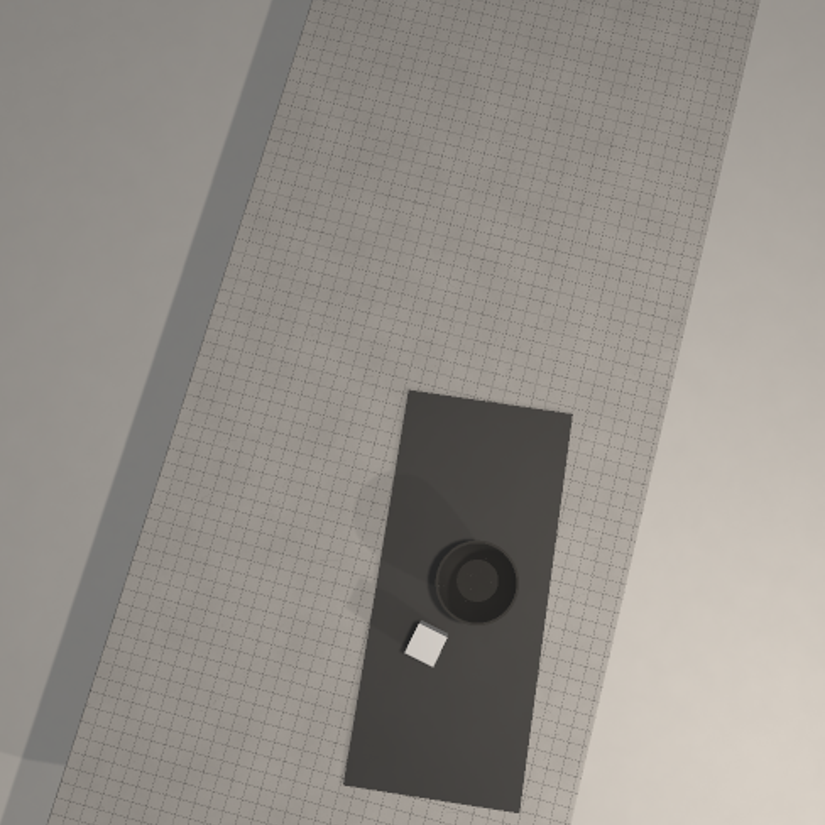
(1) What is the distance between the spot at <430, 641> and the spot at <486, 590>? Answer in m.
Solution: 0.090 m
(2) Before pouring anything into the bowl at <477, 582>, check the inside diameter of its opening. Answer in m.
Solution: 0.091 m
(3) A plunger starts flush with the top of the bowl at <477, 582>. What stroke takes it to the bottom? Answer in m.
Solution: 0.044 m
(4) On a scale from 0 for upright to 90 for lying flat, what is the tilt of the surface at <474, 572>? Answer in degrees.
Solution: 89°
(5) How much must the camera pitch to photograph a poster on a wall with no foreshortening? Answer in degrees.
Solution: 80°
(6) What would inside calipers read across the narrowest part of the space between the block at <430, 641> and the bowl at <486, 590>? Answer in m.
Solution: 0.026 m
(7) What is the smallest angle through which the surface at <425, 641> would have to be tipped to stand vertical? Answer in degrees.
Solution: 90°
